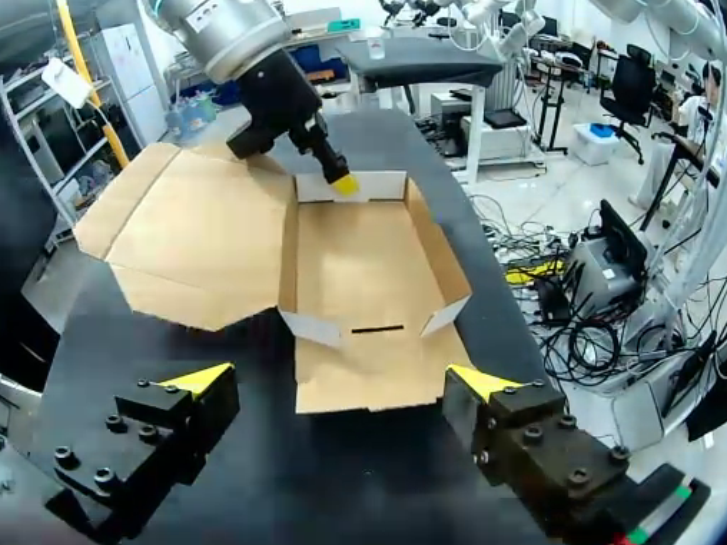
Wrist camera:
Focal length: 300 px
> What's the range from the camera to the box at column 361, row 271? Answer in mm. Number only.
317
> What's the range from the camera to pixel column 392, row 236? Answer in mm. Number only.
356
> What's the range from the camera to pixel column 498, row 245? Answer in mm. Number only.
1343
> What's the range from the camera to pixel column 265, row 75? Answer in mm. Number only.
229
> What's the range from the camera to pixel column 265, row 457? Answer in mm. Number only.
216
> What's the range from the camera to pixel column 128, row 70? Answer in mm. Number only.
2295
